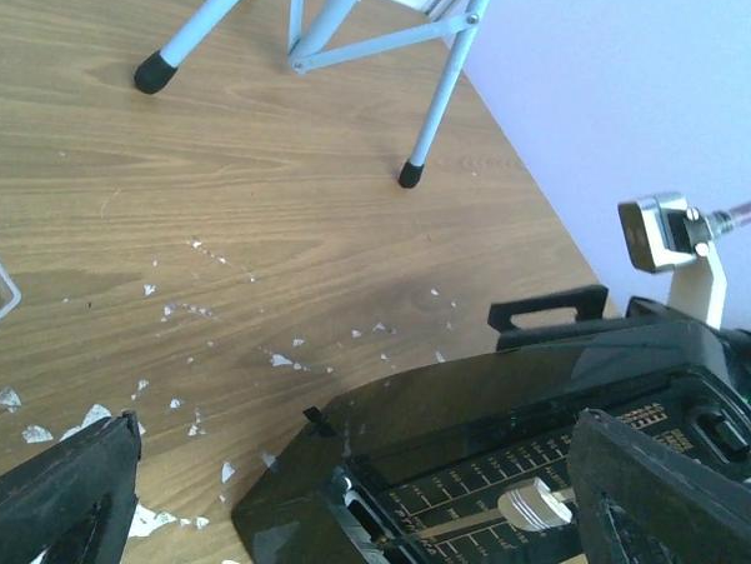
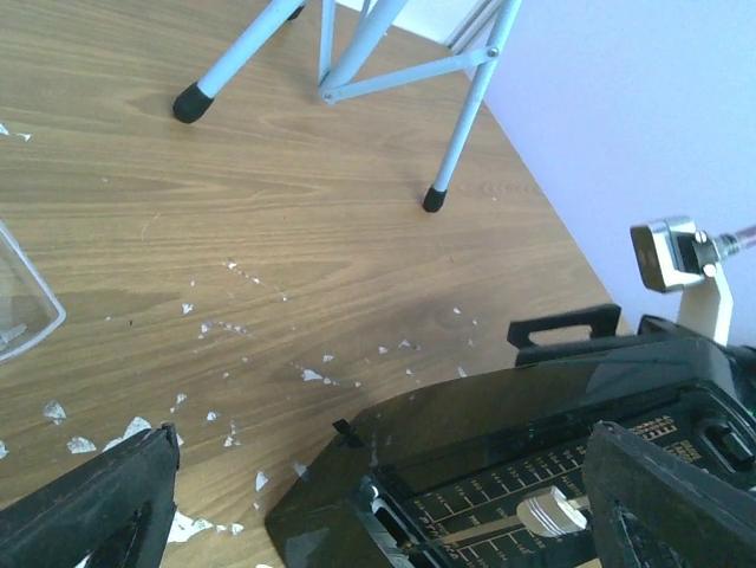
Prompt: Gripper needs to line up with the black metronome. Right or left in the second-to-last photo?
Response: right

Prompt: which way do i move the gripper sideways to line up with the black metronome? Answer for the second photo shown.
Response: right

